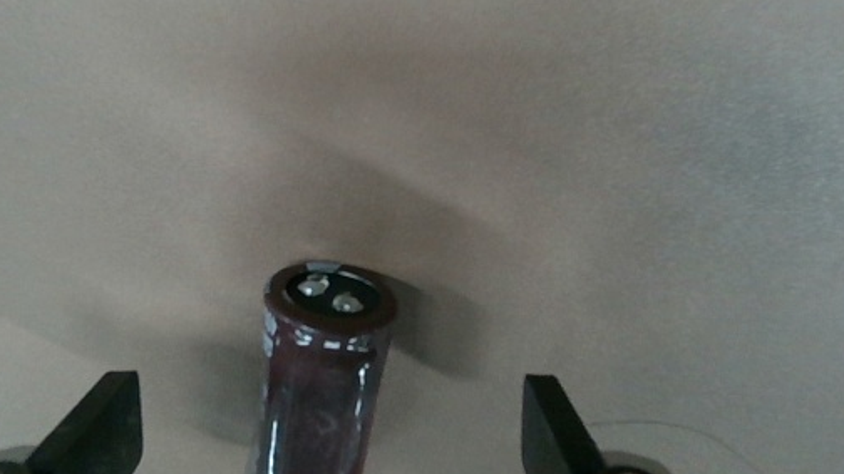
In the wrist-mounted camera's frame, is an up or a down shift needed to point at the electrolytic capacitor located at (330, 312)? up
